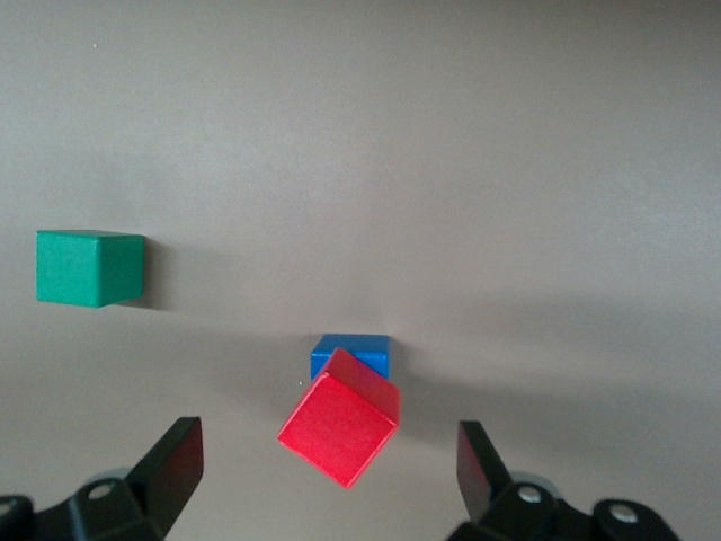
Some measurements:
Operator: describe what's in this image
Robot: A red block overlaps a blue block in view near two open black gripper fingers, with a green block off to the left on a plain grey surface.
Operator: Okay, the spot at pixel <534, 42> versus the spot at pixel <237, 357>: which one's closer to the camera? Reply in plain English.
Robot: Of the spot at pixel <534, 42> and the spot at pixel <237, 357>, nearest the camera position is the spot at pixel <534, 42>.
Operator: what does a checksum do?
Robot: It's a small value computed from data that lets you detect whether the data was changed or corrupted.
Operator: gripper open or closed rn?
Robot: Open
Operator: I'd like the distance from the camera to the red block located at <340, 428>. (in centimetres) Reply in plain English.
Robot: The red block located at <340, 428> has a depth from the camera of 23.3 centimetres.
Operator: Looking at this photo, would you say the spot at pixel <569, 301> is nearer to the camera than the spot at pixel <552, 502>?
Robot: no
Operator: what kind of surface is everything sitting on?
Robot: Plain, smooth grey surface
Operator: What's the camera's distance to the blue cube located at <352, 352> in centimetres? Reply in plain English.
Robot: The range from the camera to the blue cube located at <352, 352> is 28.4 centimetres.
